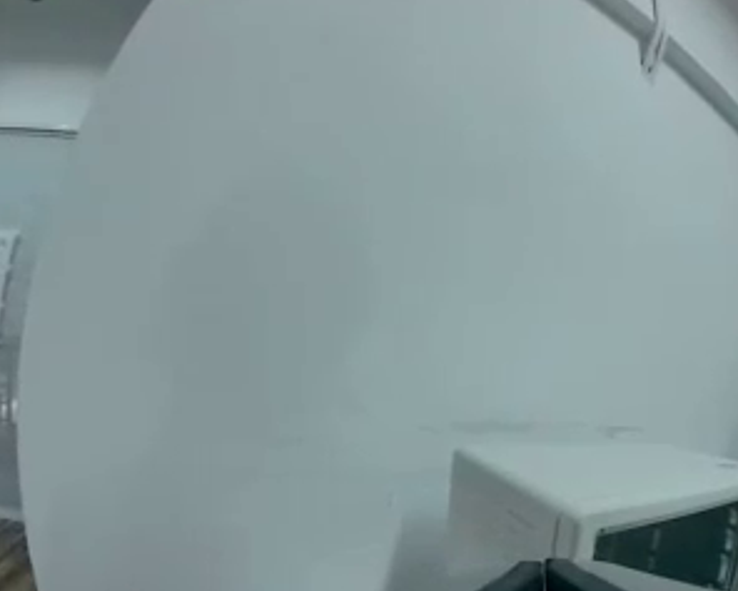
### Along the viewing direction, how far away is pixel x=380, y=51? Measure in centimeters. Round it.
63 cm.

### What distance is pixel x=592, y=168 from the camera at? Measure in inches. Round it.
27 in.

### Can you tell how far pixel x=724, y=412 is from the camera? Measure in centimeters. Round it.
67 cm.

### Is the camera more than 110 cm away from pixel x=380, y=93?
Nope.

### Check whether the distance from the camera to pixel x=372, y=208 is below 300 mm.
Nope.

